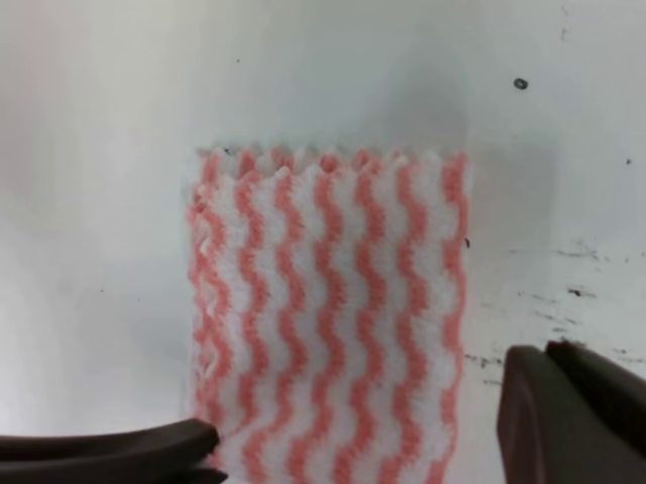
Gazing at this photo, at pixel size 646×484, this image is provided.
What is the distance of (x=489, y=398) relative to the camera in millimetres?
189

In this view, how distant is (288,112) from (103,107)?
0.246 feet

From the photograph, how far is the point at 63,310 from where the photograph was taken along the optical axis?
0.807ft

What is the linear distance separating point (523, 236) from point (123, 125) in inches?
5.79

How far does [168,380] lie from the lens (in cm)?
23.1

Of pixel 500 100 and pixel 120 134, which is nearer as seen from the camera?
pixel 500 100

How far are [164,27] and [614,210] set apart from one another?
0.528 feet

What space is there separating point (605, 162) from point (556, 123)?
0.02m

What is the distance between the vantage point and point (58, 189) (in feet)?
0.79

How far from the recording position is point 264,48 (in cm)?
20.8

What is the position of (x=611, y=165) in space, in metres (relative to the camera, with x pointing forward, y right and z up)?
(0.174, 0.084, 0.026)

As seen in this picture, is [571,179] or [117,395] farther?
[117,395]

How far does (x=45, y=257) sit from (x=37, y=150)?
0.139ft

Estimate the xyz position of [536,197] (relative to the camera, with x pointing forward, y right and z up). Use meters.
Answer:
(0.181, 0.066, 0.018)

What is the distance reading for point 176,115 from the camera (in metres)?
0.22

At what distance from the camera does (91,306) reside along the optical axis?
9.48 inches

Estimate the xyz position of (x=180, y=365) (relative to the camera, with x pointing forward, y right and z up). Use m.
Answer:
(0.229, -0.049, -0.039)

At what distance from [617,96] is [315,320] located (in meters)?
0.11

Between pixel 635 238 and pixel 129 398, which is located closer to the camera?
pixel 635 238

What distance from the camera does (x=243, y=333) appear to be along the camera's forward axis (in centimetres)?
20.0

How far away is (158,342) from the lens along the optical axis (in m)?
0.23
